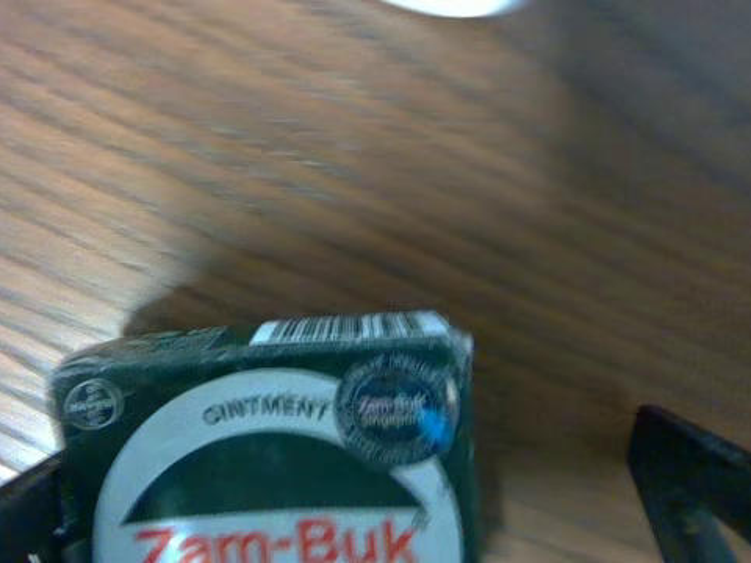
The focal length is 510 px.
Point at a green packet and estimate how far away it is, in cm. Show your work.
Position in the image: (269, 438)
Endpoints: (64, 445), (471, 436)
Size in the image = sqrt((471 - 64)^2 + (445 - 436)^2) = 407 px
Real size ≈ 5.8 cm
Distance from the camera = focal length * real size / size in the image = 510 * 5.8 / 407 = 7.3 cm
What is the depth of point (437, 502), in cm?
7.1
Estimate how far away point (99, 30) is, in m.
0.09
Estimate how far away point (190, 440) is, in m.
0.07
